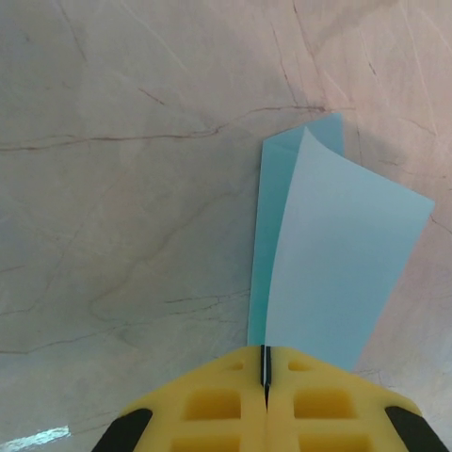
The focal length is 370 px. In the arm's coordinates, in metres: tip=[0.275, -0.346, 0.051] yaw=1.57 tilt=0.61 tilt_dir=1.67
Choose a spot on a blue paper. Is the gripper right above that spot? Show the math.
Blue paper: pixel (351, 226)
Spot straight below the gripper: (208, 305)
Gap right in the picture ~ 0.055 m
Gap up in the picture ~ 0.017 m
Picture right, in the arm's axes = (cos(yaw), sin(yaw)) = (cos(1.57), sin(1.57)) = (0.001, 1.000)
Picture up, in the arm's axes = (-sin(yaw), cos(yaw)) = (-1.000, 0.001)
Move = gap right * picture right + gap up * picture up = 0.055 * (0.001, 1.000) + 0.017 * (-1.000, 0.001) = (-0.017, 0.055) m
New position = tip + move = (0.275, -0.346) + (-0.017, 0.055) = (0.258, -0.291) m
Distance to move = sqrt((-0.017)**2 + 0.055**2) = 0.058 m
Lined up (within 0.02 m)? 0.058 >= 0.02, so no
